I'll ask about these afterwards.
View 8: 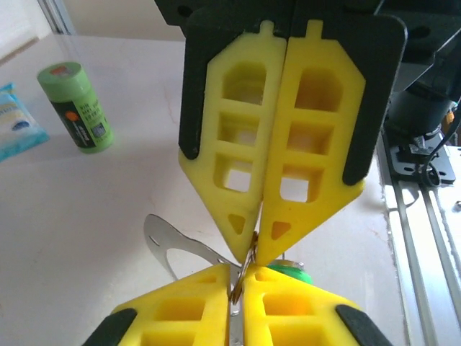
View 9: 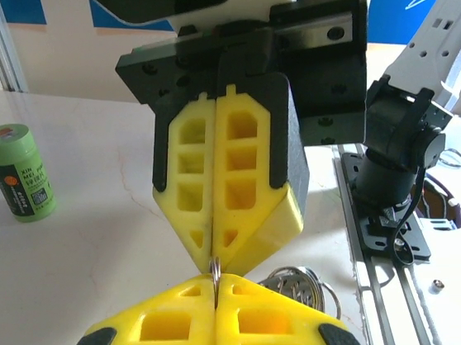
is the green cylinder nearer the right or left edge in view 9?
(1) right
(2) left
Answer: 2
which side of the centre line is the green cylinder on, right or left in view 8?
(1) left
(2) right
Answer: 1
